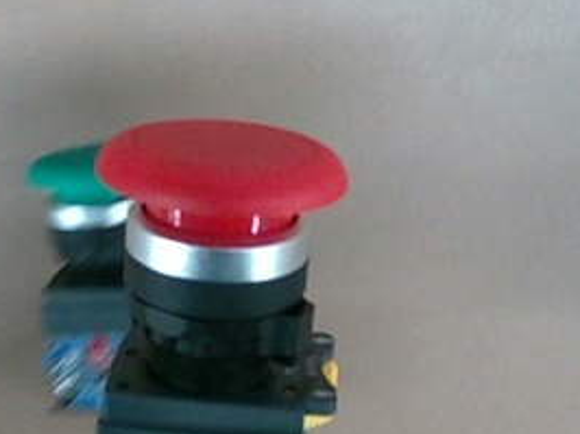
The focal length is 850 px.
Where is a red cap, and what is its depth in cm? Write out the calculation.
Position in the image: (210, 182)
Edge pixels: (107, 183), (345, 183)
Apparent span = 345 - 107 = 238 px
Real span: about 3.7 cm
Distance = focal length * real span / apparent span = 850 * 3.7 / 238 = 13.2 cm
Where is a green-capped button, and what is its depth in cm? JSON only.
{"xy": [64, 173], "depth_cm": 24.6}
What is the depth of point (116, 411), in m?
0.133
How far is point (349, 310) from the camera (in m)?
0.278
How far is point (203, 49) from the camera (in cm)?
26.4
